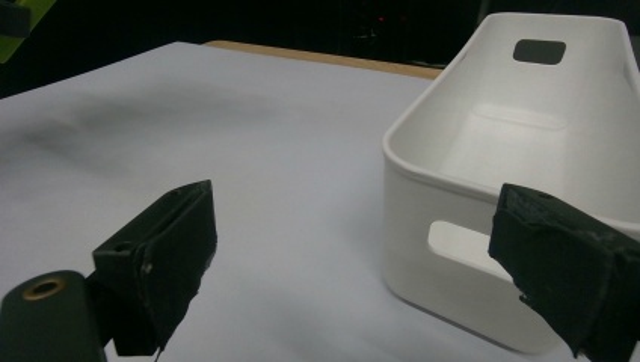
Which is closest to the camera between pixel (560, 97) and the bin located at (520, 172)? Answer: The bin located at (520, 172).
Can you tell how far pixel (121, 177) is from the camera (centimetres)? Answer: About 29.5 cm.
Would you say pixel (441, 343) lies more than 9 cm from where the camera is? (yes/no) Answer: Yes.
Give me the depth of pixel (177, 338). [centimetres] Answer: About 17.6 cm.
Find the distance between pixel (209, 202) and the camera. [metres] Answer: About 0.086 m.
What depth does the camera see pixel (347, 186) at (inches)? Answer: About 10.4 in.
